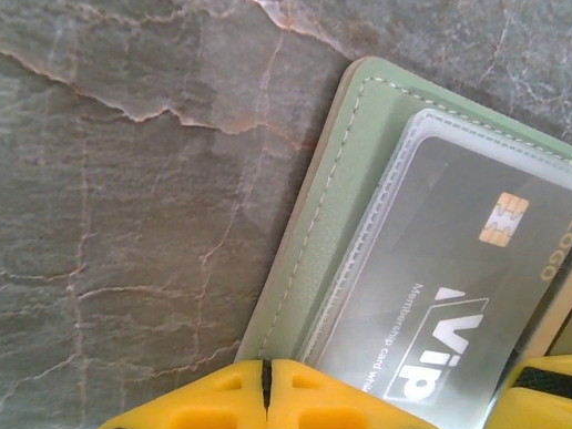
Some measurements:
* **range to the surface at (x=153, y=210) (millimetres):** 75
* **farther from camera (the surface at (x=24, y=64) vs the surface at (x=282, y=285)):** surface at (x=282, y=285)
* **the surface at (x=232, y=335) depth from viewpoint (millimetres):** 90
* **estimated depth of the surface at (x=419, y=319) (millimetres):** 97
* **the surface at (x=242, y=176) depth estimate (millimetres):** 79
